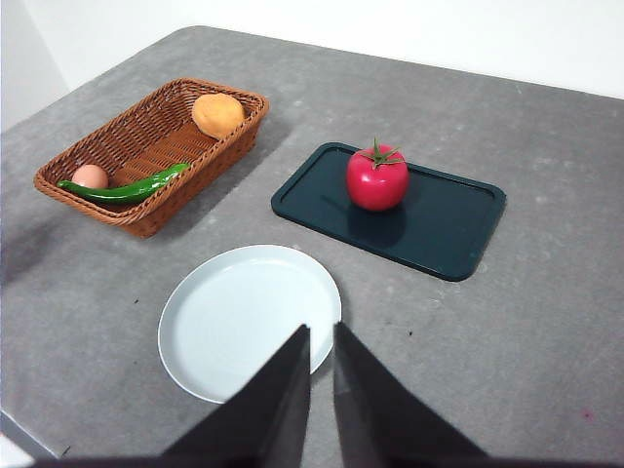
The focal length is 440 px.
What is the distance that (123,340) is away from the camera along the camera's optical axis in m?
0.459

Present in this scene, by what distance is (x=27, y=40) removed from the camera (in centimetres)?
132.8

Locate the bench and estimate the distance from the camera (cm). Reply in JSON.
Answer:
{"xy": [546, 331], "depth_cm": 42.6}

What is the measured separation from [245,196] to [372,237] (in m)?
0.189

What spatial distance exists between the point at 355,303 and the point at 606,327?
0.242 metres

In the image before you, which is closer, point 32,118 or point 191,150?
point 191,150

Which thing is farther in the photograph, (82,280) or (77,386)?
(82,280)

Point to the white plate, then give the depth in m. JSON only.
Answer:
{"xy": [210, 327], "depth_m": 0.455}

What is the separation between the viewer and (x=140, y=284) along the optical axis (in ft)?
1.665

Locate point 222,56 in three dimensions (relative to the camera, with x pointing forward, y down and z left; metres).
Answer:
(0.890, -0.356, 0.195)

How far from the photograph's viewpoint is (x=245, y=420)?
0.248 ft

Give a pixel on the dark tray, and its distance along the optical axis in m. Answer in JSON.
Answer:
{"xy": [448, 224], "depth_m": 0.524}

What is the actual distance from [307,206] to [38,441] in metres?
0.368

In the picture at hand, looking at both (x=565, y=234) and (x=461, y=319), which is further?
(x=565, y=234)

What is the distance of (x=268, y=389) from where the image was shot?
0.282 feet

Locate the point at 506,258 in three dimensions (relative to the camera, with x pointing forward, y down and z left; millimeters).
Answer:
(489, 29, -207)

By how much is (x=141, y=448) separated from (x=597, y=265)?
1.588 ft

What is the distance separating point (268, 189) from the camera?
60.1 centimetres

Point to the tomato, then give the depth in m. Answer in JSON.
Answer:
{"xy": [377, 178], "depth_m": 0.503}

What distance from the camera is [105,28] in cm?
119.1

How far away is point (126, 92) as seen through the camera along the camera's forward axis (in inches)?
32.44
